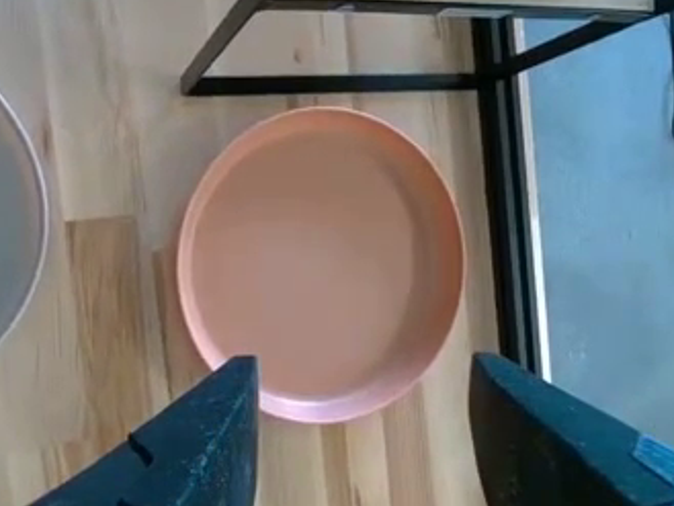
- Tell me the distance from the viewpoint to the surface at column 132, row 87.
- About 14.3 inches
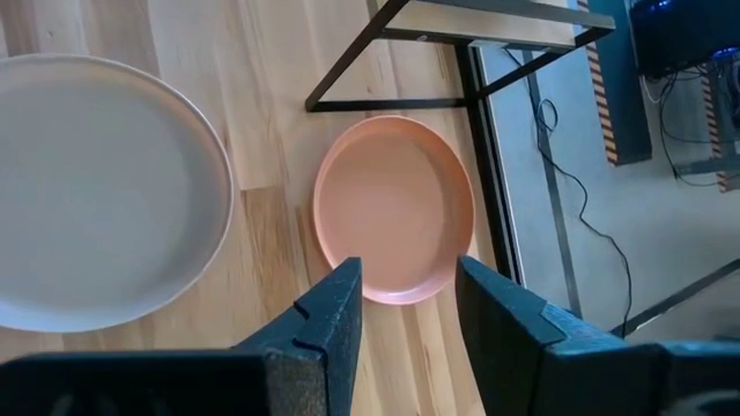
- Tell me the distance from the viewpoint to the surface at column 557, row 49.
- About 12.5 inches
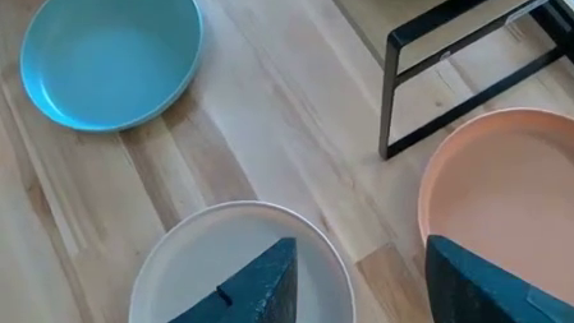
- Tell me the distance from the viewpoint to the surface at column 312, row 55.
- About 16.5 inches
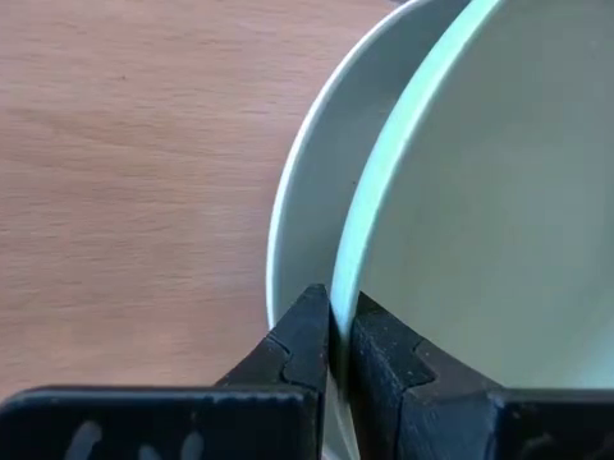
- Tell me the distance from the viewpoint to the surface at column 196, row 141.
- About 4.9 inches
